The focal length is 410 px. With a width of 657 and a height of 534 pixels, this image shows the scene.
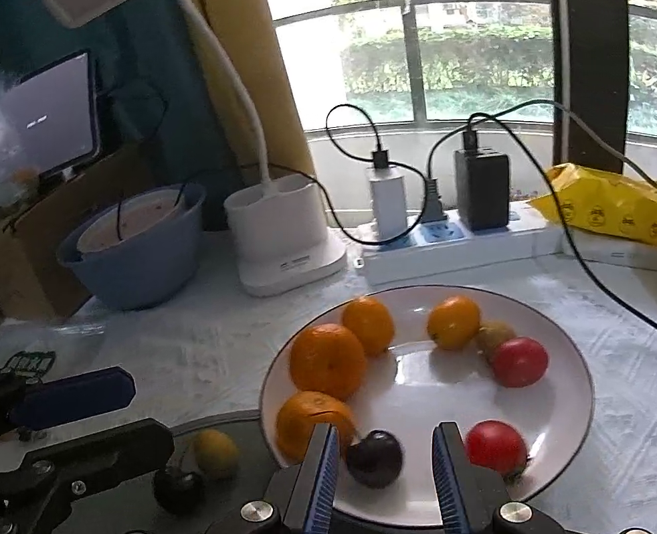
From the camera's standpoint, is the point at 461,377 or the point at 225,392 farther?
the point at 225,392

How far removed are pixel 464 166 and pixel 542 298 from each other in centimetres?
12.4

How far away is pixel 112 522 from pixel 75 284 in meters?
0.308

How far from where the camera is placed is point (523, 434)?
181 millimetres

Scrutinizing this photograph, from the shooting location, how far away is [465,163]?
0.315m

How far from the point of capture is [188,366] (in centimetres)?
29.8

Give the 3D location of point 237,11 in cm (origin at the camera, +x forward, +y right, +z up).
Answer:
(31.6, -8.8, 23.2)

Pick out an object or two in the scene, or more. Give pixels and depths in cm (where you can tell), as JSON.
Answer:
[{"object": "yellow bag", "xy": [603, 210], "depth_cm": 29.0}, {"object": "cable", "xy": [656, 325]}, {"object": "dark cherry", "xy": [373, 456], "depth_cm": 16.8}, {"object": "blue bowl", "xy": [135, 263], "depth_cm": 33.6}, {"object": "white plate", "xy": [550, 423], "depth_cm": 17.6}, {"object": "small kiwi", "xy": [493, 335], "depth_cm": 22.8}]

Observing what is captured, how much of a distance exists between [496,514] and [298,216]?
1.112 ft

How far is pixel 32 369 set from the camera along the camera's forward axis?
0.335 metres

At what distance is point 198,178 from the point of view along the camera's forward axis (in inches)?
18.59

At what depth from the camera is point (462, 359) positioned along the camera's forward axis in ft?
0.790

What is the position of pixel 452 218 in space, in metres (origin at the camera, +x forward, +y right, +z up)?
(0.368, 0.113, 0.047)

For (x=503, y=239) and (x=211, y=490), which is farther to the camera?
(x=503, y=239)

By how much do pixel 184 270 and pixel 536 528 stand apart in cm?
37.3

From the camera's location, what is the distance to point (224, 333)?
32.5 centimetres

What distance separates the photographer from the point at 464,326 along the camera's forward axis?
0.786ft

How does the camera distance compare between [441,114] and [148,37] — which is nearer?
[148,37]
